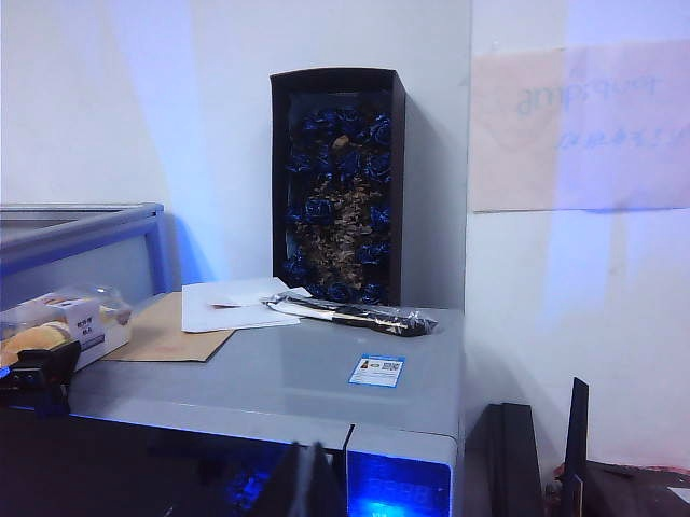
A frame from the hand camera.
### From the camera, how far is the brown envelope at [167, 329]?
59.2 cm.

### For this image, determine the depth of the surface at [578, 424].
51.8 cm.

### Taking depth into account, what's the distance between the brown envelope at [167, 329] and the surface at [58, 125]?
71.6 cm.

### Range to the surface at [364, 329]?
58.3 cm.

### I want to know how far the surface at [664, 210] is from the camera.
66.5 cm.

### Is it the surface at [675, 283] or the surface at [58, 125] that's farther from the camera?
The surface at [58, 125].

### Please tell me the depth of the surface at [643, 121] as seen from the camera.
64.5 cm.

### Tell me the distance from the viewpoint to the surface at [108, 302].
53.0 cm.

